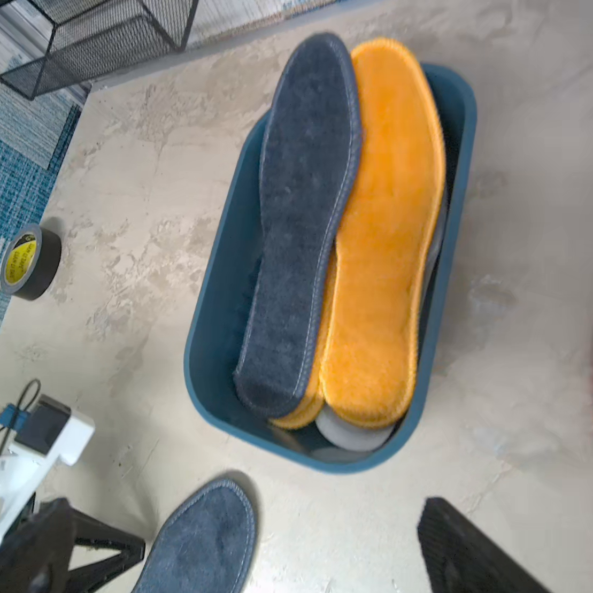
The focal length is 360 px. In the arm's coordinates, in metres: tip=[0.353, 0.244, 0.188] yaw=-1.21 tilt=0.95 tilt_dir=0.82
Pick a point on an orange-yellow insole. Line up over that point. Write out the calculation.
Orange-yellow insole: at (369, 362)
Spot straight below the gripper: (392, 488)
Error right in the image: about 0.001 m
Error up in the image: about 0.073 m
Image right, in the arm's axes = (cos(yaw), sin(yaw)) = (cos(-1.21), sin(-1.21)) = (0.353, -0.936)
Image up, in the arm's axes = (-sin(yaw), cos(yaw)) = (0.936, 0.353)
Move = error right * image right + error up * image up = 0.001 * (0.353, -0.936) + 0.073 * (0.936, 0.353) = (0.069, 0.025) m
Goal = tip + move = (0.353, 0.244) + (0.069, 0.025) = (0.422, 0.269) m
Length of the move = sqrt(0.069^2 + 0.025^2) = 0.073 m
Lined up to begin with (within 0.02 m)? 0.073 >= 0.02, so no
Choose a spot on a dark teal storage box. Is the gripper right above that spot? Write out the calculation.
Dark teal storage box: at (230, 277)
Spot straight below the gripper: (392, 488)
Error right in the image: about -0.098 m
Error up in the image: about 0.147 m
Image right, in the arm's axes = (cos(yaw), sin(yaw)) = (cos(-1.21), sin(-1.21)) = (0.353, -0.936)
Image up, in the arm's axes = (-sin(yaw), cos(yaw)) = (0.936, 0.353)
Move = error right * image right + error up * image up = -0.098 * (0.353, -0.936) + 0.147 * (0.936, 0.353) = (0.103, 0.144) m
Goal = tip + move = (0.353, 0.244) + (0.103, 0.144) = (0.456, 0.388) m
Length of the move = sqrt(0.103^2 + 0.144^2) = 0.177 m
Lined up (within 0.02 m)? 0.177 >= 0.02, so no
